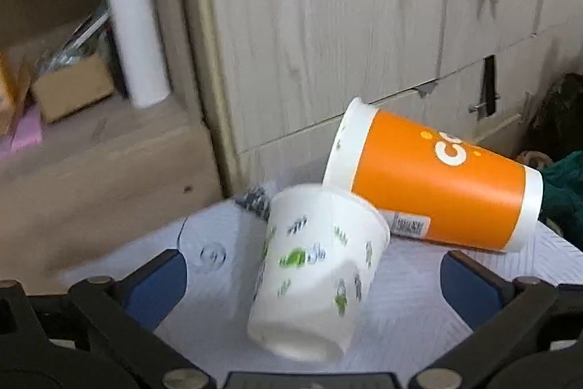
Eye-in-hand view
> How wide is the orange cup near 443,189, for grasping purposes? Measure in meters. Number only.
0.068
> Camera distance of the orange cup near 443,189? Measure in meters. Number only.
0.249
